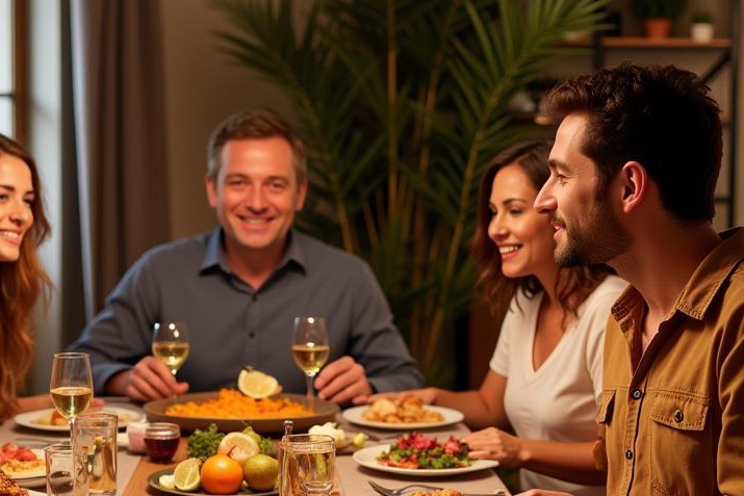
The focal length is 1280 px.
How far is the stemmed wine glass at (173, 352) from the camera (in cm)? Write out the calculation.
Opposite edges: (172, 322), (172, 376)
Real span ≈ 13.3 cm
Apparent span = 376 − 322 = 54 px
Distance from the camera = focal length × real span / apparent span = 1280 × 13.3 / 54 = 315.3 cm
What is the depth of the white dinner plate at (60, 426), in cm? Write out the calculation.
Opposite edges: (13, 422), (141, 417)
Real span ≈ 30.4 cm
Apparent span = √((141 − 13)² + (422 − 417)²) = 128 px
Distance from the camera = focal length × real span / apparent span = 1280 × 30.4 / 128 = 304.0 cm
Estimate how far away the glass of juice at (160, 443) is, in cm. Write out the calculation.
Opposite edges: (162, 422), (162, 463)
Real span ≈ 8.5 cm
Apparent span = 463 − 422 = 41 px
Distance from the camera = focal length × real span / apparent span = 1280 × 8.5 / 41 = 265.4 cm
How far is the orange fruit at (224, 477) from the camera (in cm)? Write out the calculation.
Opposite edges: (199, 474), (243, 474)
Real span ≈ 8.0 cm
Apparent span = 243 − 199 = 44 px
Distance from the camera = focal length × real span / apparent span = 1280 × 8.0 / 44 = 232.7 cm
